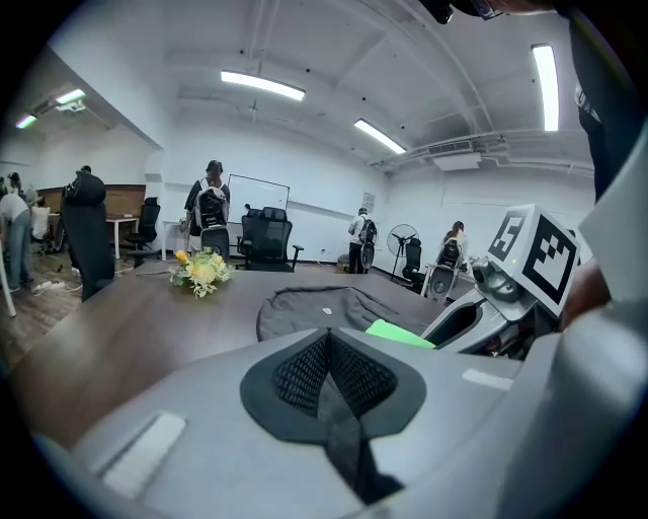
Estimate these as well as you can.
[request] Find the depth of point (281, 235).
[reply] around 1.89 m
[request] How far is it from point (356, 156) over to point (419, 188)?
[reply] around 1.83 m
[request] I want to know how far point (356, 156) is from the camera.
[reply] around 3.60 m
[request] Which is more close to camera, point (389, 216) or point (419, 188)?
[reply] point (419, 188)
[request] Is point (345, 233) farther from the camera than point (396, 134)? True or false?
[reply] true
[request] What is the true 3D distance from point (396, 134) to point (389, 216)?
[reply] around 2.20 m
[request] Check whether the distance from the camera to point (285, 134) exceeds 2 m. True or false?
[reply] true
